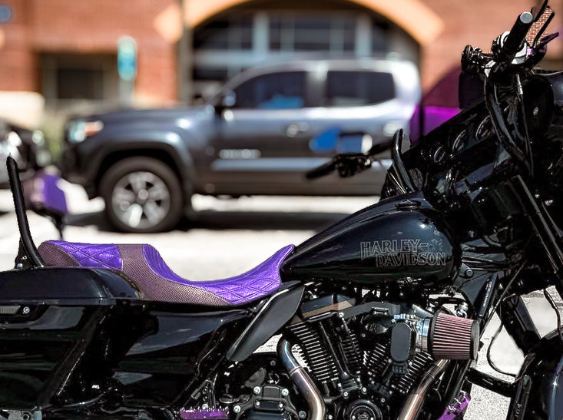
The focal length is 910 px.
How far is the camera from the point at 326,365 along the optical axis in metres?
3.04

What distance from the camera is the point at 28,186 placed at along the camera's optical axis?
14.2ft

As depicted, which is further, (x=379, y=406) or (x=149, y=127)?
(x=149, y=127)

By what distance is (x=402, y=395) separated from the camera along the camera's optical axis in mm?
3021

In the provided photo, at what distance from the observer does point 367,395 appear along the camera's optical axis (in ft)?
9.95

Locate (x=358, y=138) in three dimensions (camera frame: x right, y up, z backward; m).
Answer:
(0.51, 0.47, -6.06)

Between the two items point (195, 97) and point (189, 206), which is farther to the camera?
point (195, 97)

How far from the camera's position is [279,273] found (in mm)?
3080

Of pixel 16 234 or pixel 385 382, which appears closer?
pixel 385 382

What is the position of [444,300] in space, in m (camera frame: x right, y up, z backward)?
(0.55, -0.31, -3.06)

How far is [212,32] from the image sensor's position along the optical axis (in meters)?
30.9

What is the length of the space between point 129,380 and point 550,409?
140 centimetres

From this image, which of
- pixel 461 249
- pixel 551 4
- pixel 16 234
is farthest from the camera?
pixel 551 4

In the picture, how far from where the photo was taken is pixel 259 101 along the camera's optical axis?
10.9 meters

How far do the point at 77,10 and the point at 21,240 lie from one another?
26.7 m

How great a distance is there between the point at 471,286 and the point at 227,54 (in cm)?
2844

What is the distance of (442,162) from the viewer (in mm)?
3174

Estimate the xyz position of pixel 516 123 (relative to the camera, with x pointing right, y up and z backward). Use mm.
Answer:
(756, 279, -2942)

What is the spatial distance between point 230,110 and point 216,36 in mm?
20661

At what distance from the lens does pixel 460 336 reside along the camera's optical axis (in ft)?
9.56

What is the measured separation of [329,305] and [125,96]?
26911 mm

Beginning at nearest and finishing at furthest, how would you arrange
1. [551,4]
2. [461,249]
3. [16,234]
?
[461,249], [16,234], [551,4]

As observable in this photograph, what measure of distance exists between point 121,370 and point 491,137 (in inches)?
57.8
